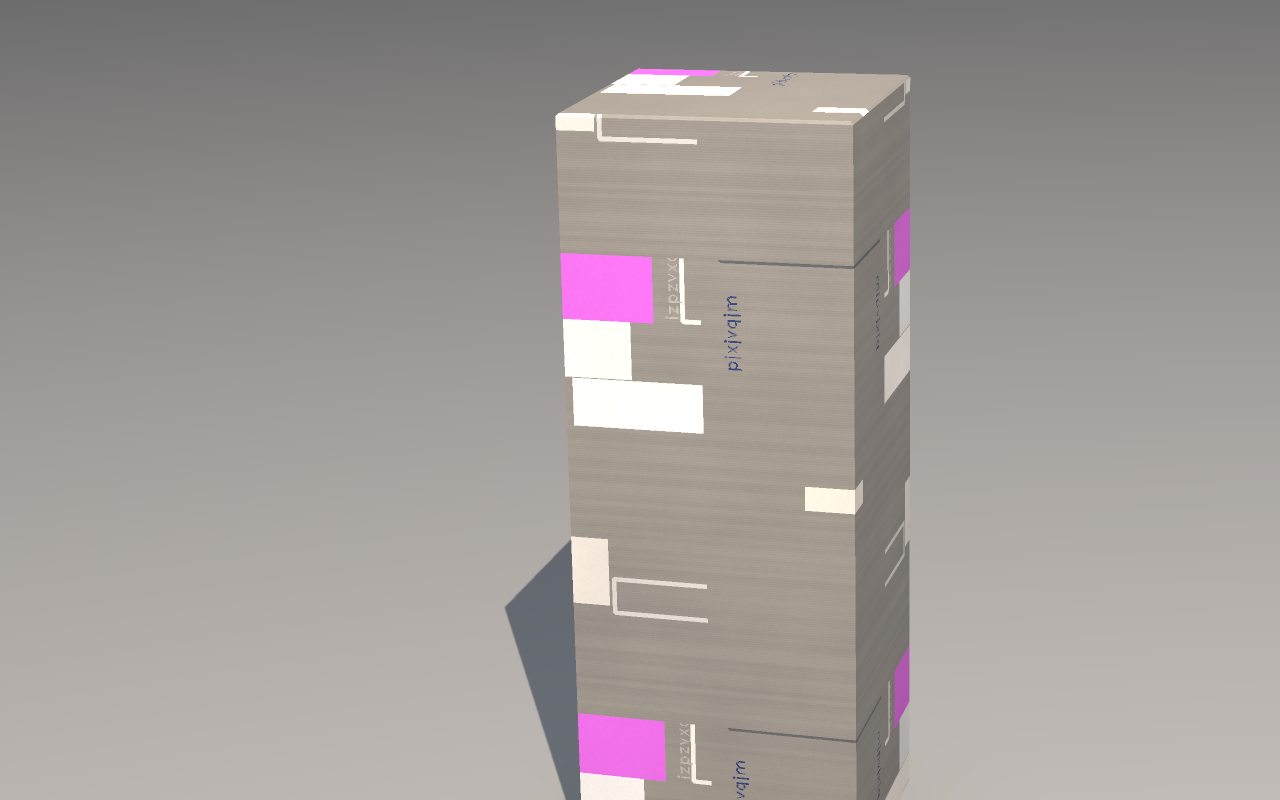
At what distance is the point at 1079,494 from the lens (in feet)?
3.317

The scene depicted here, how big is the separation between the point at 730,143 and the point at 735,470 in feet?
0.281

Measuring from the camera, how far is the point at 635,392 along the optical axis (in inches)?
26.96

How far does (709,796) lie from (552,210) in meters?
0.841

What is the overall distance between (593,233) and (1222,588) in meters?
0.335

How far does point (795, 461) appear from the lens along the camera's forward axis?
0.677m

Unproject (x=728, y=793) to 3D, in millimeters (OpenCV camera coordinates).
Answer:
(24, 106, 710)

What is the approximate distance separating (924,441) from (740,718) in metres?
0.395

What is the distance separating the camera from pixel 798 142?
0.653 metres

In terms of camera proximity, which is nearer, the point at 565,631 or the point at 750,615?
the point at 750,615

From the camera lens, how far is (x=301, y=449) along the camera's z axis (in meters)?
1.094

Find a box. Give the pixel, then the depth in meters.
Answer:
(739,433), 0.679 meters

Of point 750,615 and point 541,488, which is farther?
point 541,488

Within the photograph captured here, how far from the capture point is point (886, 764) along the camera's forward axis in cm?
73.5

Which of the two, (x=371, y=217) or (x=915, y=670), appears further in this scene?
(x=371, y=217)

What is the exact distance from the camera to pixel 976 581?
3.031 feet

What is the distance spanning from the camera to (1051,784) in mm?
764

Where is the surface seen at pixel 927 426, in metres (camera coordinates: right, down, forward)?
(0.120, 0.011, 1.100)
